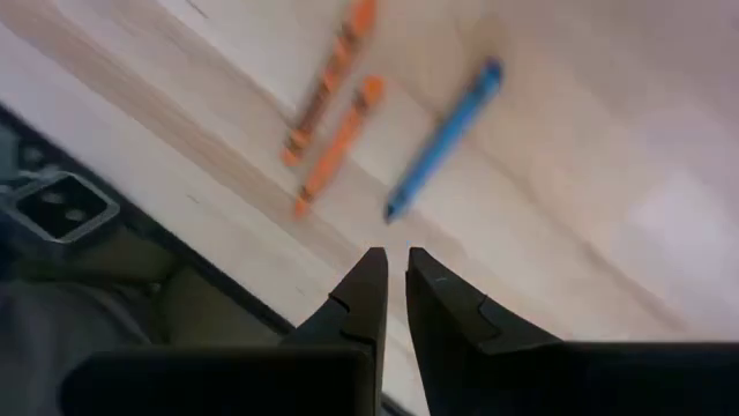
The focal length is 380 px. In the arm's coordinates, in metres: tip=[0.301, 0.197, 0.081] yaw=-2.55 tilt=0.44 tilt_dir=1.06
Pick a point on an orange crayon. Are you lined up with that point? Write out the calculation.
Orange crayon: at (367, 98)
Going straight down, the gripper lands at: (458, 161)
Error right in the picture ≈ -0.042 m
Error up in the picture ≈ 0.026 m
Picture right, in the arm's axes = (cos(yaw), sin(yaw)) = (cos(-2.55), sin(-2.55)) = (-0.830, -0.558)
Picture up, in the arm's axes = (-sin(yaw), cos(yaw)) = (0.558, -0.830)
Move = error right × picture right + error up × picture up = -0.042 × (-0.830, -0.558) + 0.026 × (0.558, -0.830) = (0.049, 0.002) m
Goal = tip + move = (0.301, 0.197) + (0.049, 0.002) = (0.350, 0.199) m
Distance to move = √(0.049² + 0.002²) = 0.049 m
Lined up (within 0.02 m)? 0.049 ≥ 0.02, so no
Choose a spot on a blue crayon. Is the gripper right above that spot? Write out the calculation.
Blue crayon: at (486, 86)
Going straight down, the gripper lands at: (458, 161)
Error right in the picture ≈ 0.007 m
Error up in the picture ≈ 0.035 m
Picture right, in the arm's axes = (cos(yaw), sin(yaw)) = (cos(-2.55), sin(-2.55)) = (-0.830, -0.558)
Picture up, in the arm's axes = (-sin(yaw), cos(yaw)) = (0.558, -0.830)
Move = error right × picture right + error up × picture up = 0.007 × (-0.830, -0.558) + 0.035 × (0.558, -0.830) = (0.014, -0.033) m
Goal = tip + move = (0.301, 0.197) + (0.014, -0.033) = (0.315, 0.164) m
Distance to move = √(0.014² + (-0.033)²) = 0.036 m
Lined up (within 0.02 m)? 0.036 ≥ 0.02, so no
